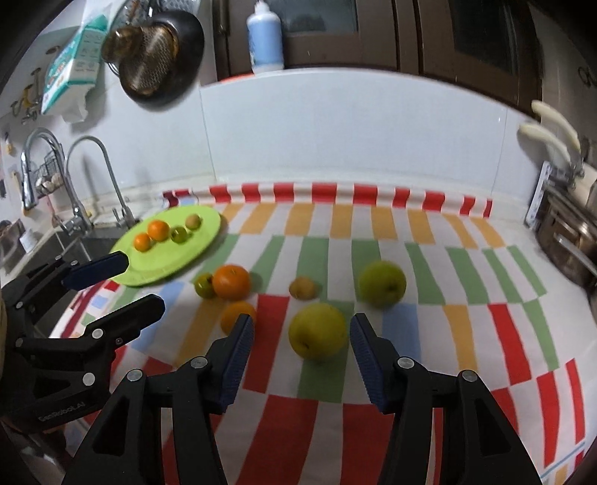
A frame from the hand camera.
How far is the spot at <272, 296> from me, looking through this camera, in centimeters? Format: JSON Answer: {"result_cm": 25.2}
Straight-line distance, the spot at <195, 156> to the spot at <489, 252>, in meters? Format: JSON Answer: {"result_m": 0.579}
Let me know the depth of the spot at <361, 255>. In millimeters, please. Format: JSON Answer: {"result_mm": 297}
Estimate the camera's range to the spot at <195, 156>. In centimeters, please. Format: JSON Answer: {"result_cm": 41.2}
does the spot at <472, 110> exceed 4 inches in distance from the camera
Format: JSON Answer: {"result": true}
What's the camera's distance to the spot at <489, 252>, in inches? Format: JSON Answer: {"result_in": 11.0}
